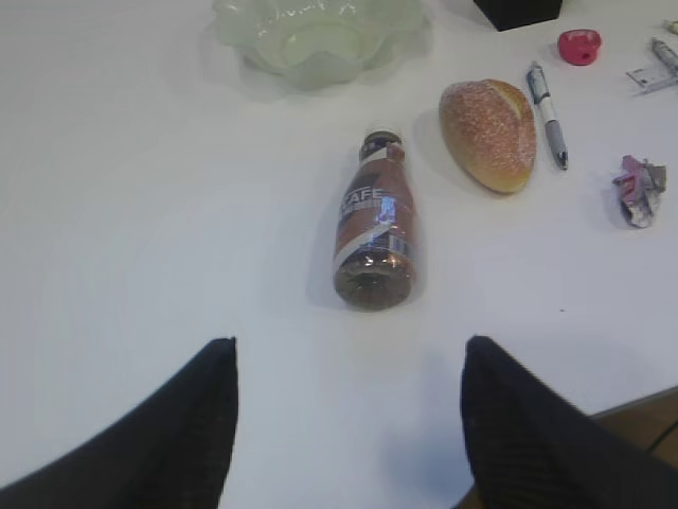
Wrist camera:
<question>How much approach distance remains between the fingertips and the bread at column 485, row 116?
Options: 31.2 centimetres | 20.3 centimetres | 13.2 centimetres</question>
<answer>31.2 centimetres</answer>
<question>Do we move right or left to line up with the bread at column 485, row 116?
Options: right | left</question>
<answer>right</answer>
